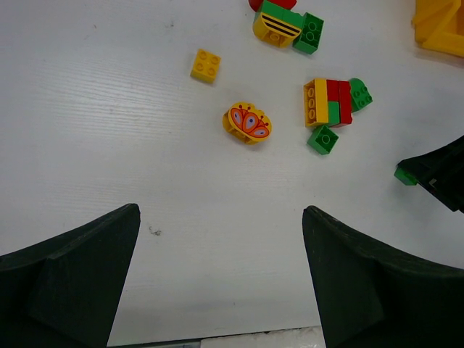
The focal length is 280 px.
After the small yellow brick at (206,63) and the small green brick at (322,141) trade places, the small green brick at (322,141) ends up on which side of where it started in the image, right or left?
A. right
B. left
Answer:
B
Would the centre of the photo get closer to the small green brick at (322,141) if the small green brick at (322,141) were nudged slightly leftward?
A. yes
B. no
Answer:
A
